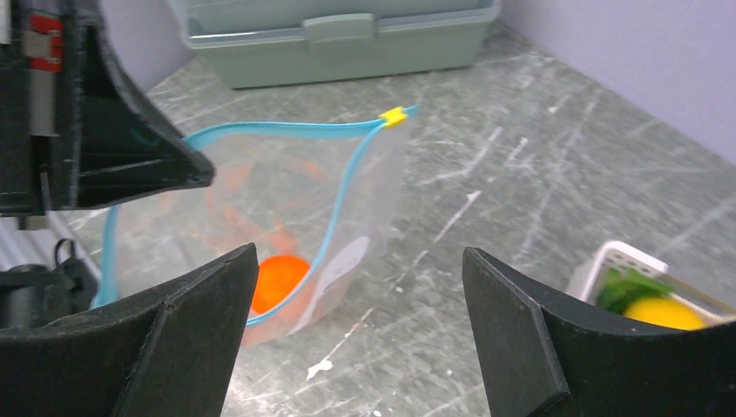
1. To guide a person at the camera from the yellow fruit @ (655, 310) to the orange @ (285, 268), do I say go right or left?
left
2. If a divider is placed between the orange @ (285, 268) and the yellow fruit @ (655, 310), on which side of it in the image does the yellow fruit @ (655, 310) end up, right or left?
right
